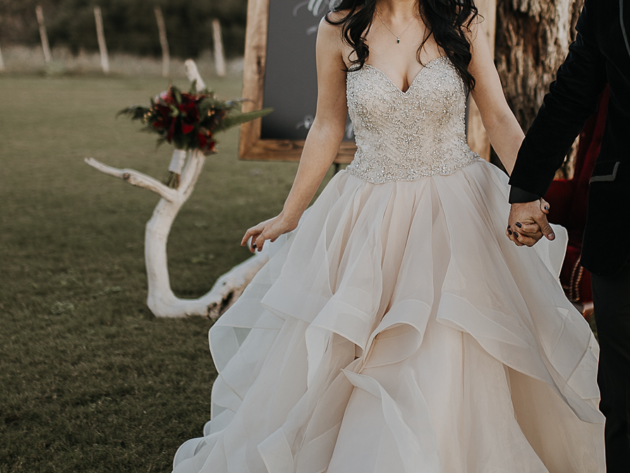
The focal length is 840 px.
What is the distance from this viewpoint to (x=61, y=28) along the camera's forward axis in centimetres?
4782

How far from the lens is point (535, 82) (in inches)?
193

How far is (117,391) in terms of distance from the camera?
14.2ft

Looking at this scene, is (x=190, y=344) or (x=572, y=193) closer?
(x=572, y=193)

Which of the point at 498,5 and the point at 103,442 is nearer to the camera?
the point at 103,442

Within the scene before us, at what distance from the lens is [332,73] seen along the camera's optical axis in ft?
10.0

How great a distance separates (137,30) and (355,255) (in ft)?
154

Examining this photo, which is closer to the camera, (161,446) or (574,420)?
(574,420)

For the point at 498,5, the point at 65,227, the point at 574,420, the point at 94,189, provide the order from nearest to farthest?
1. the point at 574,420
2. the point at 498,5
3. the point at 65,227
4. the point at 94,189

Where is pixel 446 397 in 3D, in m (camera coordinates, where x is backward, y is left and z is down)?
(-2.49, -0.39, 0.47)

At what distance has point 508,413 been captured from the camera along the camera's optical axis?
8.49 ft

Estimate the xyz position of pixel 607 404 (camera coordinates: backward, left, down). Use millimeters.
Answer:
(-2464, -865, 495)

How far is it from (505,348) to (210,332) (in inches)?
41.6

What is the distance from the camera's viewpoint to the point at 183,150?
5364 millimetres

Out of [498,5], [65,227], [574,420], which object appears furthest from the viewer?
[65,227]

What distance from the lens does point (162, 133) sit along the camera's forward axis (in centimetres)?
533

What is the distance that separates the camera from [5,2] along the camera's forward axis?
178 ft

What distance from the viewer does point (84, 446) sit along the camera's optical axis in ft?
12.3

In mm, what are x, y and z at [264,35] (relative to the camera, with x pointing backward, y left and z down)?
(-5324, 318, -1277)

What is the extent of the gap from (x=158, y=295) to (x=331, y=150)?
2.58m

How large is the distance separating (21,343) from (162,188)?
1184mm

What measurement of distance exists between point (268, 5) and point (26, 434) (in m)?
2.88

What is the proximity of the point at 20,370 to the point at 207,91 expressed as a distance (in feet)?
6.39
